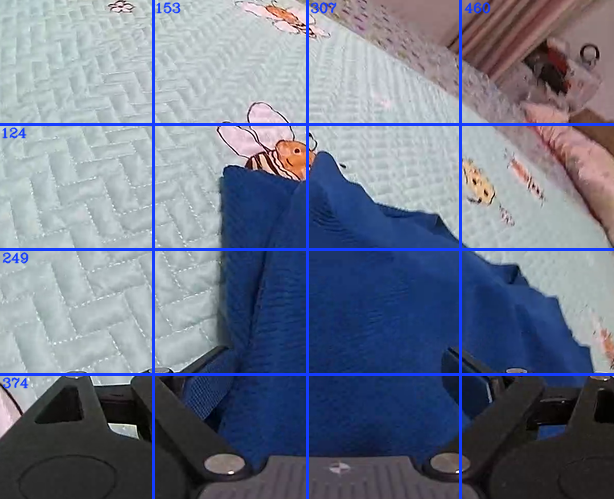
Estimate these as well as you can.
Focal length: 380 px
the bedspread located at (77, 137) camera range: 218 millimeters.
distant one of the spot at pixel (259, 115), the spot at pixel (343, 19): The spot at pixel (343, 19).
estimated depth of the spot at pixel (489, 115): 955 millimeters.
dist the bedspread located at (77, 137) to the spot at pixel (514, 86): 2487 millimeters.
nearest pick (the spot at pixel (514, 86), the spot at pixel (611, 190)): The spot at pixel (611, 190).
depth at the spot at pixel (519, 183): 669 millimeters.
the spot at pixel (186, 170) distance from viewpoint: 250 millimeters.
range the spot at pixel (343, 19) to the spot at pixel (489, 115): 493 millimeters.
